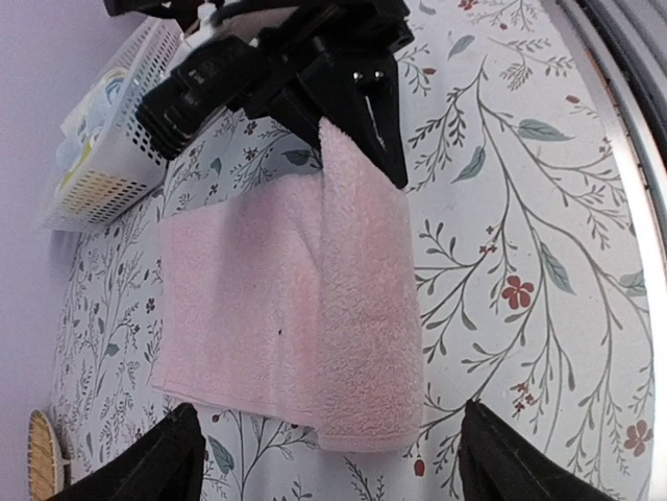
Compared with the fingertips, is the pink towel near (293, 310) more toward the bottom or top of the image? Top.
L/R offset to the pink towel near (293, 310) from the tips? Left: 0.9 inches.
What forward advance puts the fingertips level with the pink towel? 3.9 inches.
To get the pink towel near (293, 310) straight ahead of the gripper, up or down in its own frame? Down.
